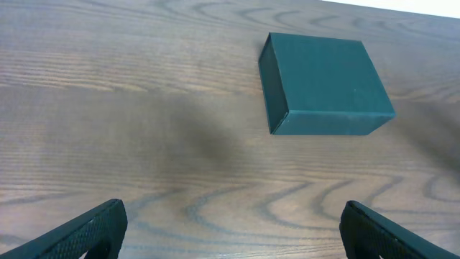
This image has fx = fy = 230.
**Question:** the blue Eclipse gum box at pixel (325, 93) less than 70 centimeters from the end effector fingertips
**Answer:** Yes.

